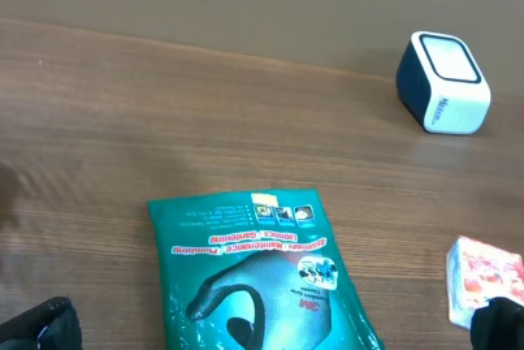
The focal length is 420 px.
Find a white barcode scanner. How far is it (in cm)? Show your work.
Location: (442, 85)
Edges: (396, 79), (488, 87)
Apparent size = √((488 − 396)² + (87 − 79)²) = 92 px
True size ≈ 11.7 cm
Depth = focal length × true size ÷ apparent size = 420 × 11.7 ÷ 92 = 53.4 cm
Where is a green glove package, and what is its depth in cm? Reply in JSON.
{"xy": [272, 338], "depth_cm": 24.5}
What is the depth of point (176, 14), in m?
0.565
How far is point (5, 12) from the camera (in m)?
0.543
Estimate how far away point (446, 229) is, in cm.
38.7
